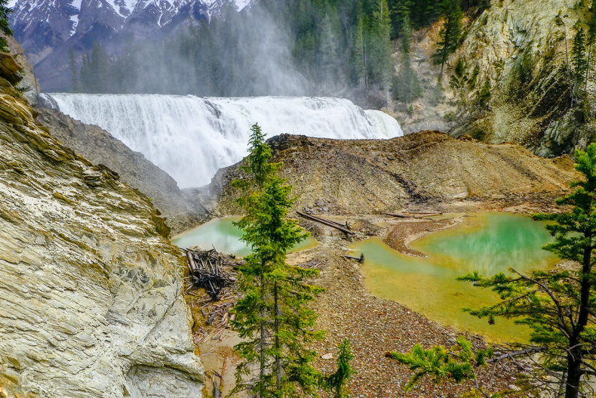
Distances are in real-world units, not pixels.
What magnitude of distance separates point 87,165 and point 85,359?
3.62 metres

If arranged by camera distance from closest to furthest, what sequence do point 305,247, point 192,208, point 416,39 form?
point 305,247 → point 192,208 → point 416,39

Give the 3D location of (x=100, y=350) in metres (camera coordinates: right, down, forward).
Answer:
(-2.89, 2.19, 4.66)

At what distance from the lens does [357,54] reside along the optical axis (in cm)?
5799

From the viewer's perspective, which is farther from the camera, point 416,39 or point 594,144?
point 416,39

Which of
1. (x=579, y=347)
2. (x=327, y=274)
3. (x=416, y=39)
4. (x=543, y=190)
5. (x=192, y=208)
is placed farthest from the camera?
(x=416, y=39)

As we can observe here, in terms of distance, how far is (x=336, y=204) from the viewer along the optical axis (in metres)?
27.8

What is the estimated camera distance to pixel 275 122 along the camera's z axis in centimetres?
3747

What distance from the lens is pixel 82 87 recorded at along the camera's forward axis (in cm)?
7039

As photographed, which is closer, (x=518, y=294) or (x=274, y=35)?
(x=518, y=294)

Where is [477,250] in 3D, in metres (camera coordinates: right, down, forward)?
(10.02, 2.90, 20.17)

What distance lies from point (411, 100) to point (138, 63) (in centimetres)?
6028

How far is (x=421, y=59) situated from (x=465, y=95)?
34.8 ft

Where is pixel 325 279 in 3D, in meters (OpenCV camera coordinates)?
(1.18, 3.76, 16.08)

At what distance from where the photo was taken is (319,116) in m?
40.4

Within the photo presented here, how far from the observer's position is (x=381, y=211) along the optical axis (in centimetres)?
2798

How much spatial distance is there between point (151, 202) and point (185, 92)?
72.4 metres

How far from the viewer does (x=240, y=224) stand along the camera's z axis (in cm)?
687

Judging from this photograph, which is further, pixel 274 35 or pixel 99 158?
pixel 274 35

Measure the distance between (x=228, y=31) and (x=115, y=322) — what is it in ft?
273

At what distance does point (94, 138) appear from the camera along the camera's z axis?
22.7m

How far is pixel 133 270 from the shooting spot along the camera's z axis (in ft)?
19.1

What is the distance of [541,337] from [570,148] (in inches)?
1843
